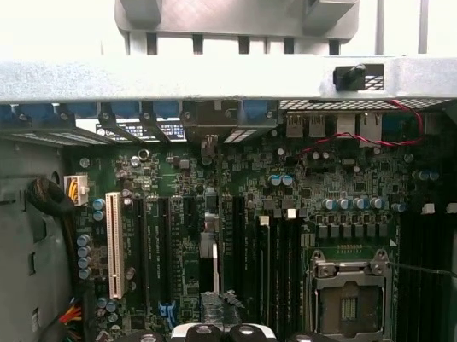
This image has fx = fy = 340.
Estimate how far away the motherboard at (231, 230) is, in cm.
28.9
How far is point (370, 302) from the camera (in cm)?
28.9
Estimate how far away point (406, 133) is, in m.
0.28
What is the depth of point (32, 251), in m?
0.22
